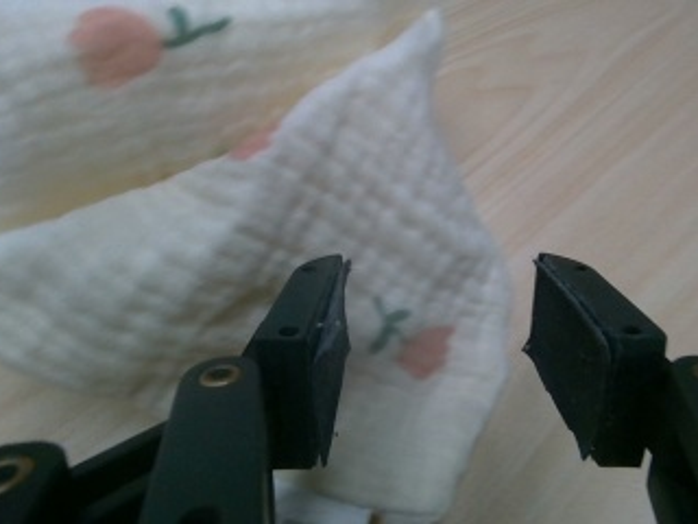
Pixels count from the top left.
What is the true 3D distance from the spot at (550, 306) to the spot at (9, 339)? -> 11.5 centimetres.
how far away is the spot at (550, 306) from the camera in this shot -> 8.7 centimetres.
For the spot at (555, 269) and the spot at (443, 282), which is farther from the camera? -> The spot at (443, 282).
Which has more distance from the camera: the spot at (587, 361) or the spot at (559, 206)? -> The spot at (559, 206).
Does the camera see the spot at (9, 339) at a greater distance than the spot at (197, 389)? -> Yes.
Give the 3D distance separating the spot at (559, 206) and the spot at (197, 389). -> 14.3 centimetres.
